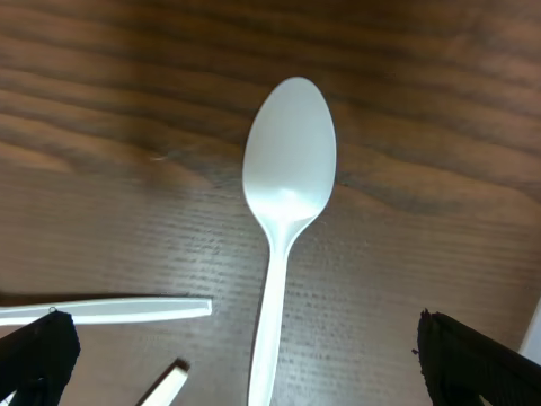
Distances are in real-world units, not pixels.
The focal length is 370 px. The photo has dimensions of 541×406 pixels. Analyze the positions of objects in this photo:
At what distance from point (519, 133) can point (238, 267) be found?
0.129 meters

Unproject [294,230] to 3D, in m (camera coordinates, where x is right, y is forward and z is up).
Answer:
(0.010, 0.160, -0.012)

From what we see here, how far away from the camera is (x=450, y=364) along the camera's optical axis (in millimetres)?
84

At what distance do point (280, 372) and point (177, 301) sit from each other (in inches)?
2.42

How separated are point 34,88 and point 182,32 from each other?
0.065 meters

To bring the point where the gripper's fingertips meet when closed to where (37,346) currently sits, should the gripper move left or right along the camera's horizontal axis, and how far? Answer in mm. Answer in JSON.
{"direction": "left", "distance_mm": 43}

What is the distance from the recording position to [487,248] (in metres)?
0.167

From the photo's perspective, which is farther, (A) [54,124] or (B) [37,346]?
(A) [54,124]

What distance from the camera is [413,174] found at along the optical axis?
15.7 centimetres

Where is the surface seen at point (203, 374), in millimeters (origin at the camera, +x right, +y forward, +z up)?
(-33, 177, -84)

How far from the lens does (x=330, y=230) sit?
16.2cm

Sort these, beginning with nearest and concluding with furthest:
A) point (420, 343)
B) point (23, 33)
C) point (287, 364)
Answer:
point (420, 343)
point (23, 33)
point (287, 364)

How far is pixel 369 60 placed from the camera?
0.478 feet

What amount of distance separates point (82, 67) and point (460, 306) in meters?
0.194

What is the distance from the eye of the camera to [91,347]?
172mm

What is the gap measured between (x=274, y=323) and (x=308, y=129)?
0.293ft

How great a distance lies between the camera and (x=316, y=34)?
5.61 inches

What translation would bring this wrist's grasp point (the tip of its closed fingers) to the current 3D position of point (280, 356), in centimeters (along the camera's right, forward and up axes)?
(1.3, 8.1, -4.0)

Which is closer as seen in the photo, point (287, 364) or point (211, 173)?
point (211, 173)

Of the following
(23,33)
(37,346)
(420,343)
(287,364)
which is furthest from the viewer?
(287,364)

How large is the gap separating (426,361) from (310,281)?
76mm

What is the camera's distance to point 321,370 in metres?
0.179

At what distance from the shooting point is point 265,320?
17.0 centimetres

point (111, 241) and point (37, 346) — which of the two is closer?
point (37, 346)

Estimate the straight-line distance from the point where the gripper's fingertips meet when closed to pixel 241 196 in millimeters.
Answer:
72

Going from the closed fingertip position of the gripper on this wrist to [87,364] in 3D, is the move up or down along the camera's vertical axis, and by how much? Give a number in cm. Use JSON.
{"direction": "down", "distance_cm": 4.6}

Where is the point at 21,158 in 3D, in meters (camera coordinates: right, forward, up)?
(-0.107, 0.149, 0.019)
